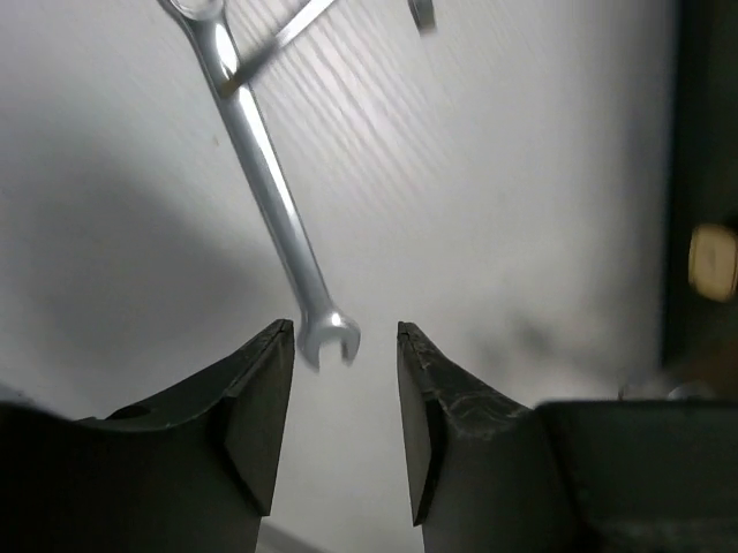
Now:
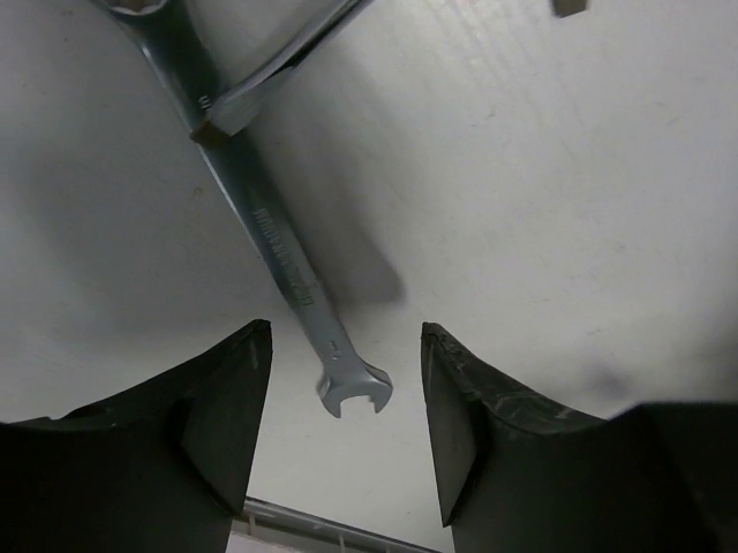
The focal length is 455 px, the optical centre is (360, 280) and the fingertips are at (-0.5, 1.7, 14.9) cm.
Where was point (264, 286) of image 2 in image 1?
[256, 224]
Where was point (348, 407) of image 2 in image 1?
[325, 355]
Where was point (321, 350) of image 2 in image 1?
[301, 293]
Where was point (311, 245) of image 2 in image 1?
[292, 190]
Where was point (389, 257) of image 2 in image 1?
[343, 200]
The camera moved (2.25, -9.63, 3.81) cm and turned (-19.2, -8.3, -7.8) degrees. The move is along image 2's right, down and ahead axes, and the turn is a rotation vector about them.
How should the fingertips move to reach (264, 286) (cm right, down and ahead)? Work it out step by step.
Match in image 1: (256, 224)
Lens distortion: small
Without the rotation = (256, 224) rotated by (19.2, 8.3, 7.8) degrees = (337, 49)
Shift in y = 49 − 286 = -237 px
Pixels from centre = 49 − 280 = -231 px
Depth = (focal length × move down − pixels from centre × move ahead) / shift = (455 × (-9.63) − (-231) × 3.81) / (-237) = (-4381.65 − (-880.11)) / (-237) = -3501.54 / (-237) = 14.8 cm
Right of the camera = (x − centre x) × depth / focal length = (264 − 360) × 14.8 / 455 = -3.1 cm
Down from the camera = (y − centre y) × depth / focal length = (286 − 280) × 14.8 / 455 = 0.2 cm
From the fingertips = (right, down, depth) − fingertips = (-3.1, 0.2, 14.8) − (-0.5, 1.7, 14.9) = (-2.6, -1.5, -0.1) cm
Between the fingers? maybe
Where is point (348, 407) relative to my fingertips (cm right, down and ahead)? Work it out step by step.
Match in image 1: (325, 355)
Lens distortion: small
Without the rotation = (325, 355) rotated by (19.2, 8.3, 7.8) degrees = (392, 200)
Shift in y = 200 − 407 = -207 px
Pixels from centre = 200 − 280 = -80 px
Depth = (focal length × move down − pixels from centre × move ahead) / shift = (455 × (-9.63) − (-80) × 3.81) / (-207) = (-4381.65 − (-304.8)) / (-207) = -4076.85 / (-207) = 19.7 cm
Right of the camera = (x − centre x) × depth / focal length = (348 − 360) × 19.7 / 455 = -0.5 cm
Down from the camera = (y − centre y) × depth / focal length = (407 − 280) × 19.7 / 455 = 5.5 cm
From the fingertips = (right, down, depth) − fingertips = (-0.5, 5.5, 19.7) − (-0.5, 1.7, 14.9) = (0.0, 3.8, 4.8) cm
Between the fingers? no
